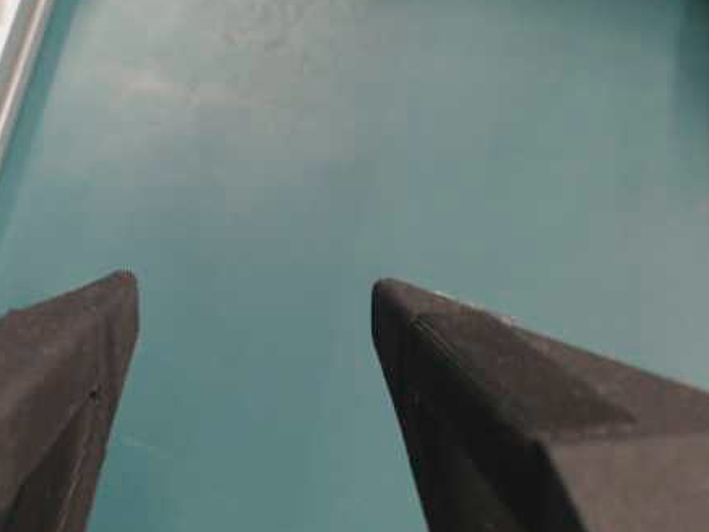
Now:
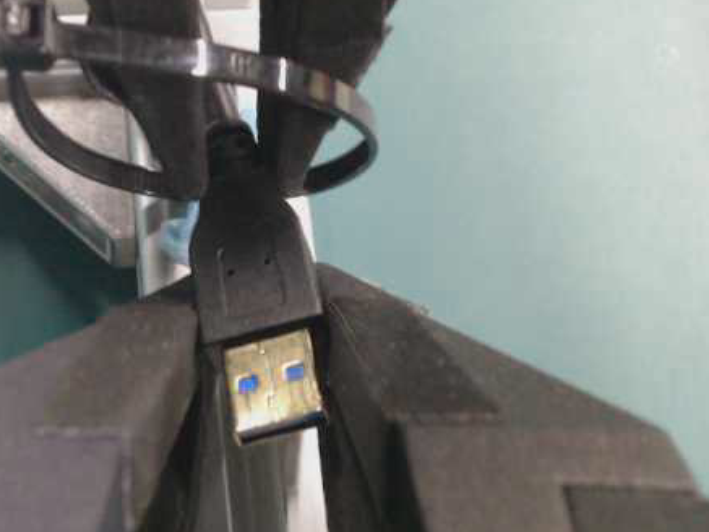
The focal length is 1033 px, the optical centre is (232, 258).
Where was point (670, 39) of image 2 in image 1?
out of view
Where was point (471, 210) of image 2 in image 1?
out of view
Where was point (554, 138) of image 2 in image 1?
out of view
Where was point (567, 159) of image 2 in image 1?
out of view
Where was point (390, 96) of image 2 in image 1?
out of view
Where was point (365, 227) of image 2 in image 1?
out of view
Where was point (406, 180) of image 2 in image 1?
out of view
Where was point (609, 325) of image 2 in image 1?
out of view
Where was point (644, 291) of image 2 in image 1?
out of view
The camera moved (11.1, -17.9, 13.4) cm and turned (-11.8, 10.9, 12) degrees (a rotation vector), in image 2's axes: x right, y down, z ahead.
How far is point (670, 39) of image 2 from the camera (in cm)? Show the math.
In image 1: out of view, so can't triangulate
Estimated depth ≈ 23.8 cm
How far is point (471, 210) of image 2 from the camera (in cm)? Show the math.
In image 1: out of view, so can't triangulate
Estimated depth ≈ 21.7 cm
